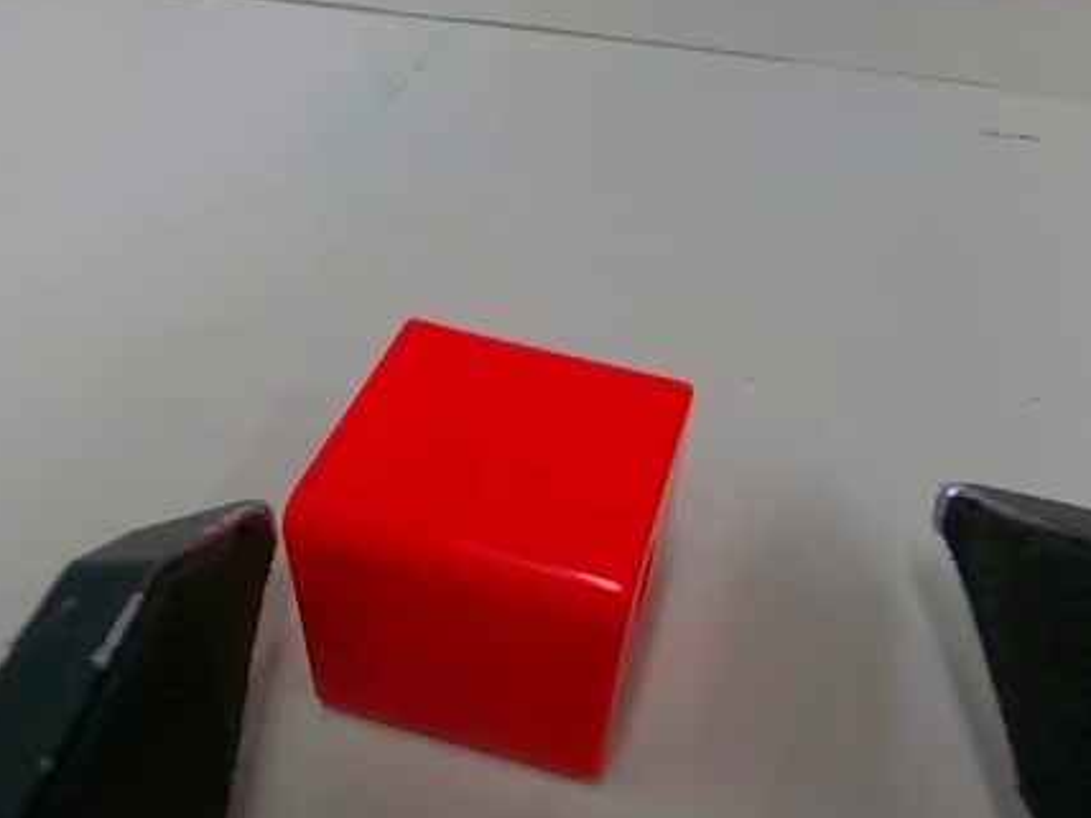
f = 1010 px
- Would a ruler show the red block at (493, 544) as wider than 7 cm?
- No
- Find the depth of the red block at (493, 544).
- Roughly 3.3 in
